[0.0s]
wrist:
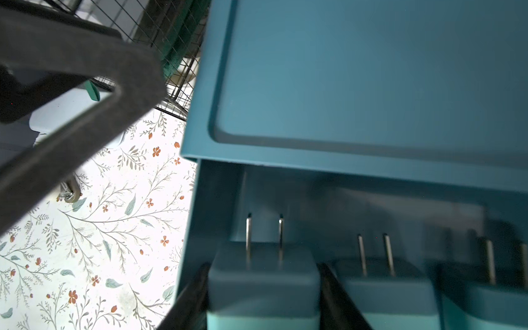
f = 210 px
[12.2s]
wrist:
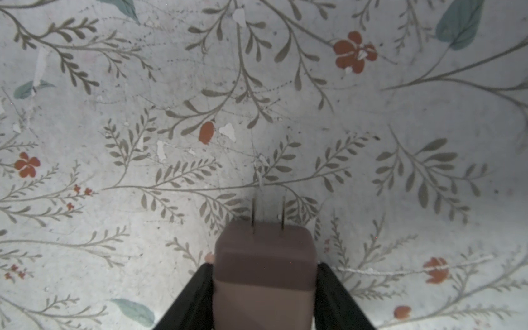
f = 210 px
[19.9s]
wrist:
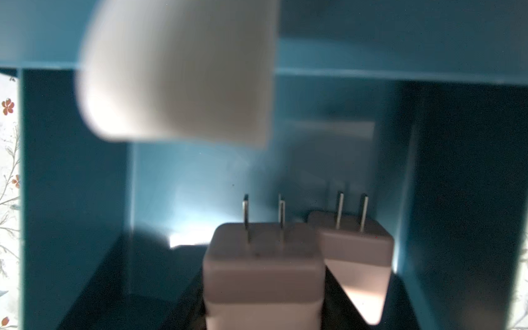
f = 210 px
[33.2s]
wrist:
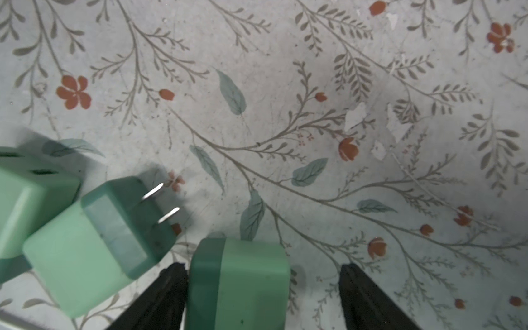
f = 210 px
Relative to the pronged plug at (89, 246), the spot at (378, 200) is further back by 3.3 cm.
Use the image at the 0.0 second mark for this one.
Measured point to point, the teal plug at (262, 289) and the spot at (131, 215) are 34.7 cm apart.
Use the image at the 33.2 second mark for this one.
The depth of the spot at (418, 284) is 12.7 cm.
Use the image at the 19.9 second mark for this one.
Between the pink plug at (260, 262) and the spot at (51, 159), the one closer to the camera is the pink plug at (260, 262).
